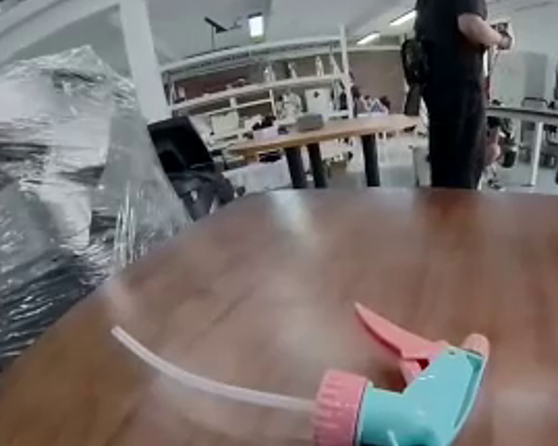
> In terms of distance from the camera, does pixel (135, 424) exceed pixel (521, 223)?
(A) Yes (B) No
B
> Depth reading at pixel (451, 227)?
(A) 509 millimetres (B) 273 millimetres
B
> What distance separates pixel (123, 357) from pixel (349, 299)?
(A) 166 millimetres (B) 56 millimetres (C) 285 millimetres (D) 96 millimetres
A
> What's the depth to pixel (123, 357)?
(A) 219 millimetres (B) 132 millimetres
A
